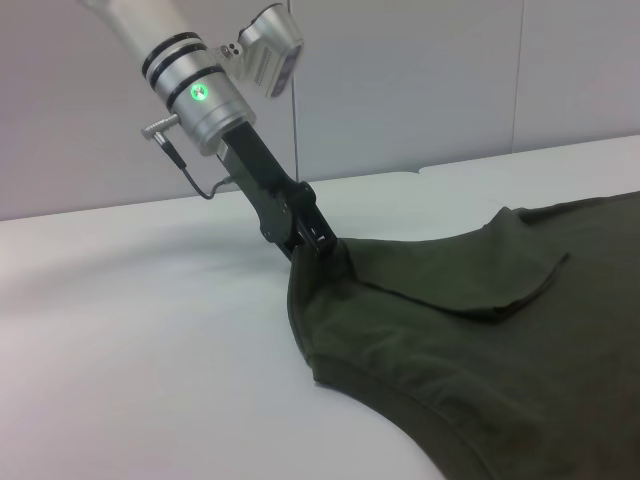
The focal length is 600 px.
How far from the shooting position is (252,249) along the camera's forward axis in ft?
2.07

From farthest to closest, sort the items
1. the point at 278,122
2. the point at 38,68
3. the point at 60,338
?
1. the point at 278,122
2. the point at 38,68
3. the point at 60,338

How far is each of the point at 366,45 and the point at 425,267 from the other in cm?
43.2

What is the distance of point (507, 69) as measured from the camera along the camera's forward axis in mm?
966

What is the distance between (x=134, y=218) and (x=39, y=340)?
11.78 inches

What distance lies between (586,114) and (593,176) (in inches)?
10.24

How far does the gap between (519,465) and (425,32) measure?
71.8 centimetres

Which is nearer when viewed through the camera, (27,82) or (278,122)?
(27,82)

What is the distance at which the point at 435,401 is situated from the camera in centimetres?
35.2

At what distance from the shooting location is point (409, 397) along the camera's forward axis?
0.36 meters

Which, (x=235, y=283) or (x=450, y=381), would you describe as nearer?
(x=450, y=381)

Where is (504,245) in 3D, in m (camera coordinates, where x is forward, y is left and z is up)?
(0.585, -0.172, -0.004)

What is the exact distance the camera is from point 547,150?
1.03 meters

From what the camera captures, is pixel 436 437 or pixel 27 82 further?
pixel 27 82

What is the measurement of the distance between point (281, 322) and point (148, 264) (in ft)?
0.62

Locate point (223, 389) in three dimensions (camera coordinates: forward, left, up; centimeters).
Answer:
(39.3, 6.6, -9.6)

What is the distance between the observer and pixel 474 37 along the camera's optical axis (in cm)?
92.2

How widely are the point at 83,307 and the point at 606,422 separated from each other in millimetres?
400

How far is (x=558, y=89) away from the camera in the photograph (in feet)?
3.33

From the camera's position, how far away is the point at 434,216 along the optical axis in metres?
0.71

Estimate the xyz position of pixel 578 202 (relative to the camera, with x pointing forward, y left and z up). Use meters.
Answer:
(0.700, -0.289, 0.044)

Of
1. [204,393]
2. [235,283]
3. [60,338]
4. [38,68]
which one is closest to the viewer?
[204,393]

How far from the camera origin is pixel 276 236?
54.4cm
